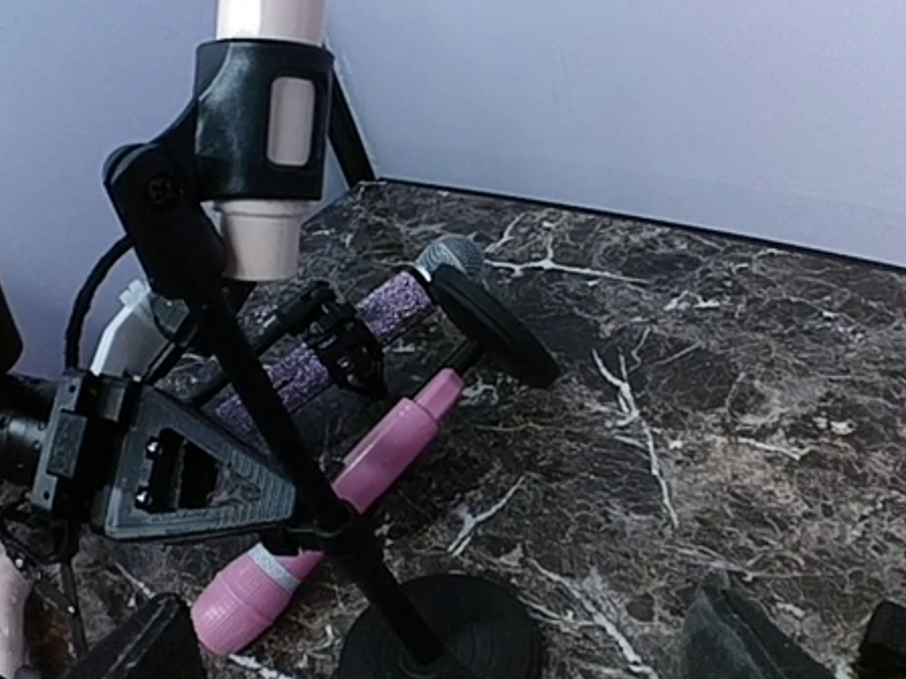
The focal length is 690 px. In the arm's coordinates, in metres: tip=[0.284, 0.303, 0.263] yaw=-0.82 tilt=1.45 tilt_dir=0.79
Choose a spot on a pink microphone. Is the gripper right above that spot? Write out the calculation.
Pink microphone: at (253, 587)
Going straight down, the gripper lands: below the picture
Error right in the picture ~ -0.175 m
Error up in the picture ~ 0.162 m
Picture right, in the arm's axes = (cos(yaw), sin(yaw)) = (cos(-0.82), sin(-0.82)) = (0.682, -0.731)
Picture up, in the arm's axes = (-sin(yaw), cos(yaw)) = (0.731, 0.682)
Move = error right * picture right + error up * picture up = -0.175 * (0.682, -0.731) + 0.162 * (0.731, 0.682) = (-0.001, 0.238) m
New position = tip + move = (0.284, 0.303) + (-0.001, 0.238) = (0.283, 0.541) m
Distance to move = sqrt((-0.001)**2 + 0.238**2) = 0.238 m
Lined up (within 0.02 m)? 0.238 >= 0.02, so no
